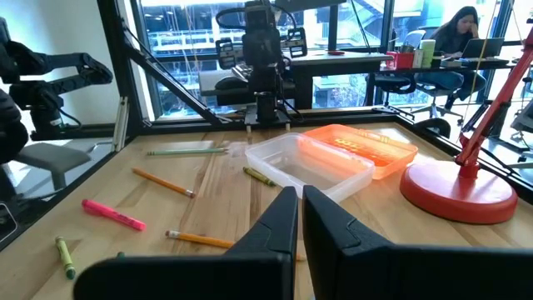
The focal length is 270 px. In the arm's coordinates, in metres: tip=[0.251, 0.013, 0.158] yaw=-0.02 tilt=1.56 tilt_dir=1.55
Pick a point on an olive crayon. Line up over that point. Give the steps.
Olive crayon: at (260, 176)
Spot straight below the gripper: below the image
Error right in the image ≈ -0.043 m
Error up in the image ≈ 0.337 m
Image right, in the arm's axes = (cos(yaw), sin(yaw)) = (cos(-0.02), sin(-0.02)) = (1.000, -0.020)
Image up, in the arm's axes = (-sin(yaw), cos(yaw)) = (0.020, 1.000)
Move = error right × image right + error up × image up = -0.043 × (1.000, -0.020) + 0.337 × (0.020, 1.000) = (-0.036, 0.338) m
Target = tip + move = (0.251, 0.013) + (-0.036, 0.338) = (0.215, 0.351) m
Length of the move = √((-0.036)² + 0.338²) = 0.340 m
Lined up to begin with (within 0.02 m)? 0.340 ≥ 0.02, so no
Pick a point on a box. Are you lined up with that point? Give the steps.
Box: at (310, 163)
Spot straight below the gripper: below the image
Error right in the image ≈ 0.052 m
Error up in the image ≈ 0.386 m
Image right, in the arm's axes = (cos(yaw), sin(yaw)) = (cos(-0.02), sin(-0.02)) = (1.000, -0.020)
Image up, in the arm's axes = (-sin(yaw), cos(yaw)) = (0.020, 1.000)
Move = error right × image right + error up × image up = 0.052 × (1.000, -0.020) + 0.386 × (0.020, 1.000) = (0.060, 0.385) m
Target = tip + move = (0.251, 0.013) + (0.060, 0.385) = (0.311, 0.398) m
Length of the move = √(0.060² + 0.385²) = 0.390 m
Lined up (within 0.02 m)? 0.390 ≥ 0.02, so no
